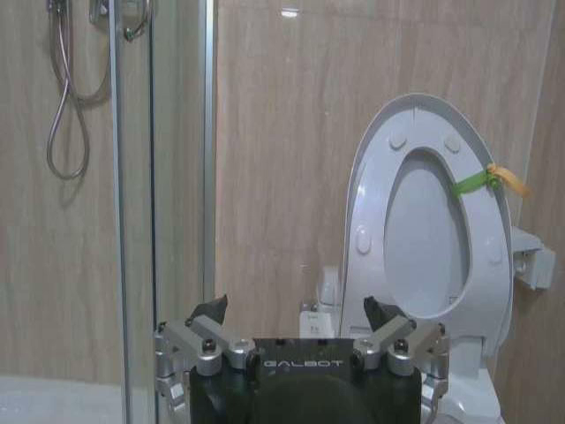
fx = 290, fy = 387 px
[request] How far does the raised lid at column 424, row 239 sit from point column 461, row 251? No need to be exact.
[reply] approx 9 centimetres
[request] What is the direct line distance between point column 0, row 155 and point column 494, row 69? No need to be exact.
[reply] roughly 170 centimetres
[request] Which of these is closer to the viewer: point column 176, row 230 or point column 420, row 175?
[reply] point column 420, row 175
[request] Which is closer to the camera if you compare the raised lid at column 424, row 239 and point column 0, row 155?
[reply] The raised lid at column 424, row 239, I think.
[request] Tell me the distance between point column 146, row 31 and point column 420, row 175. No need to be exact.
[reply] Roughly 67 centimetres in a straight line.
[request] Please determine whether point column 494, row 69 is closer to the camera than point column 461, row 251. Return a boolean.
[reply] false
